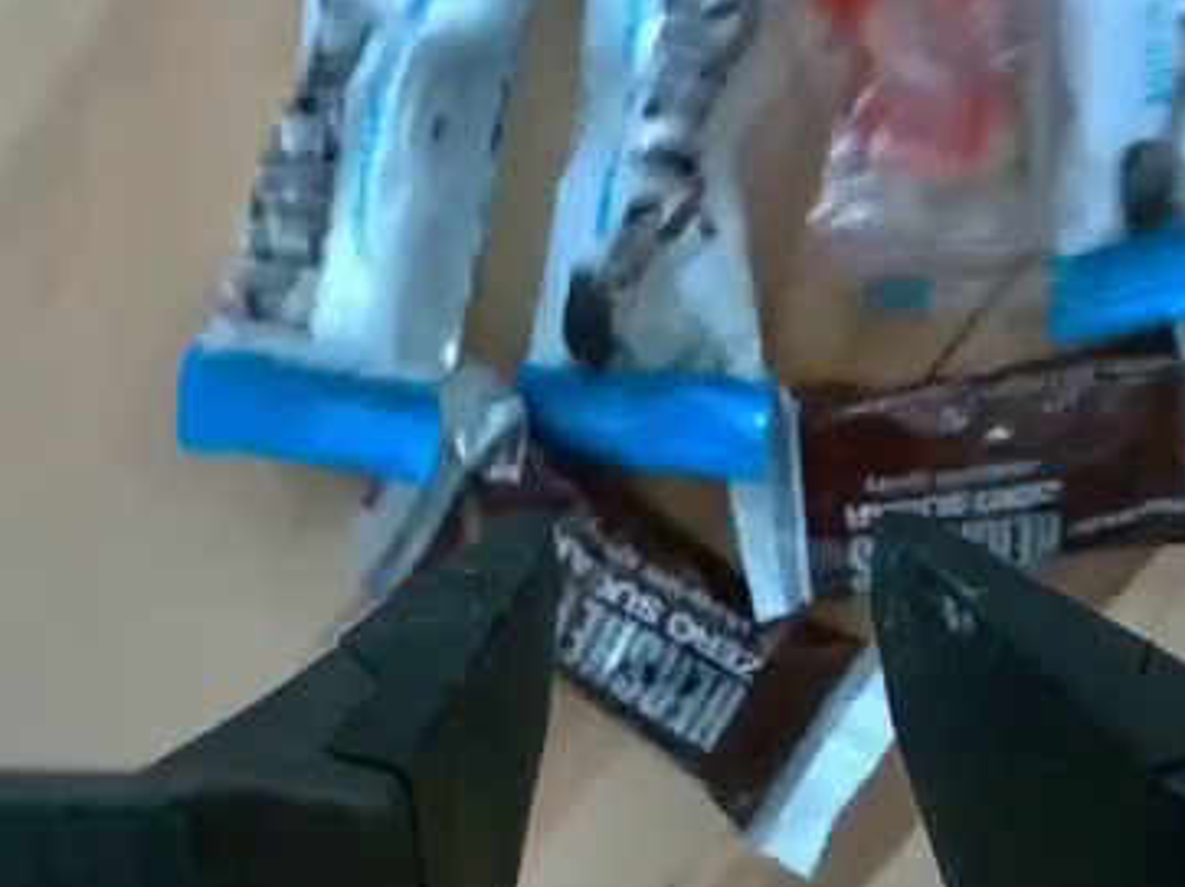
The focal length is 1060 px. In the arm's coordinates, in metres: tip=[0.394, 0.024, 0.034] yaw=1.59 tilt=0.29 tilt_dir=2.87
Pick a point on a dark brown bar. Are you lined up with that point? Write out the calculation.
Dark brown bar: at (672, 675)
Going straight down, the gripper lands at: (686, 510)
Offset right in the image ≈ -0.002 m
Offset up in the image ≈ -0.021 m
Image right, in the arm's axes = (cos(yaw), sin(yaw)) = (cos(1.59), sin(1.59)) = (-0.019, 1.000)
Image up, in the arm's axes = (-sin(yaw), cos(yaw)) = (-1.000, -0.019)
Move = offset right · image right + offset up · image up = -0.002 · (-0.019, 1.000) + (-0.021) · (-1.000, -0.019) = (0.021, -0.002) m
Goal = tip + move = (0.394, 0.024) + (0.021, -0.002) = (0.415, 0.022) m
Length of the move = √(0.021² + (-0.002)²) = 0.021 m
Lined up (within 0.02 m)? 0.021 ≥ 0.02, so no
